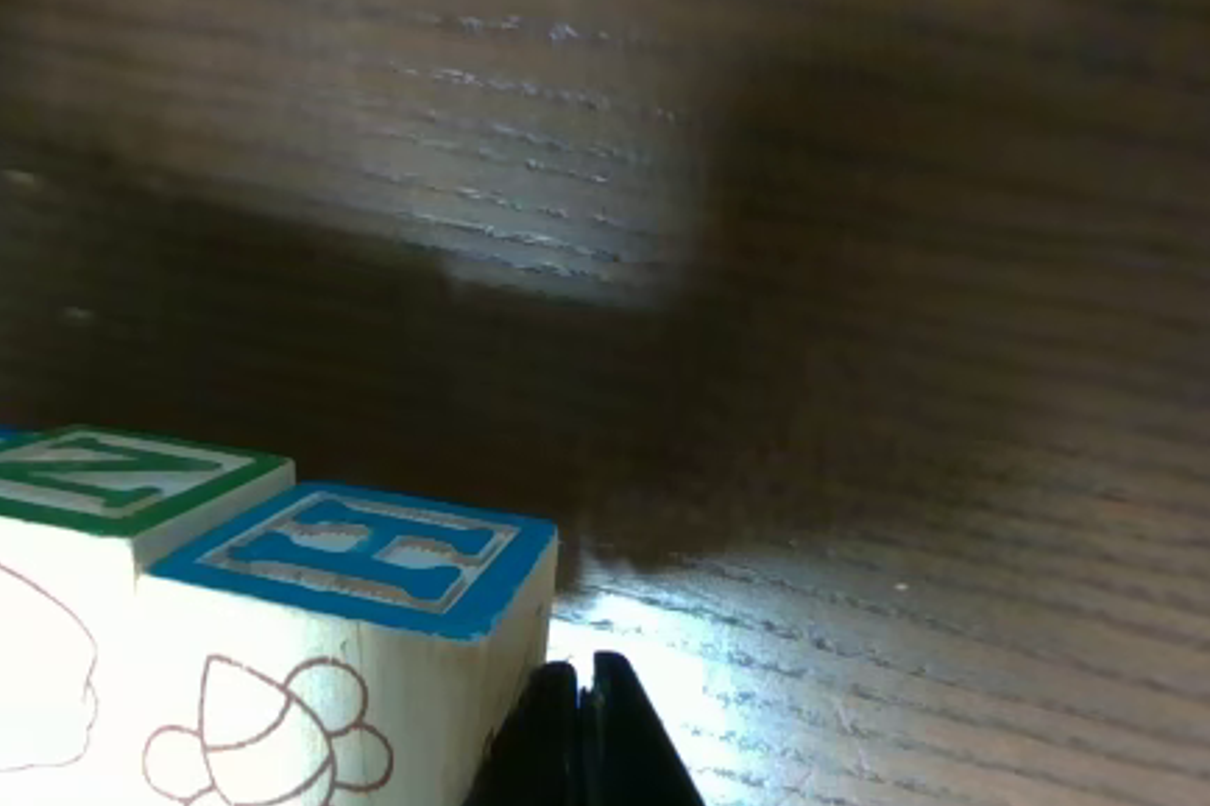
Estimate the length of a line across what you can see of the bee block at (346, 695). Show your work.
Physical size ≈ 3.3 cm
Edge pixels: (141, 692), (515, 699)
Size in pixels = √((515 − 141)² + (699 − 692)²) = 374 px
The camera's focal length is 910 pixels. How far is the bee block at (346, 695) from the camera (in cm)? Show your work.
Depth = focal length × physical size / size in pixels = 910 × 3.3 / 374 = 8.0 cm
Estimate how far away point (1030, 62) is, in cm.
8.7
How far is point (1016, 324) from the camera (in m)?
0.093
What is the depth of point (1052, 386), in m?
0.094
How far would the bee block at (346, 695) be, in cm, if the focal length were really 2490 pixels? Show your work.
Depth = focal length × physical size / size in pixels = 2490 × 3.3 / 374 = 22.0 cm
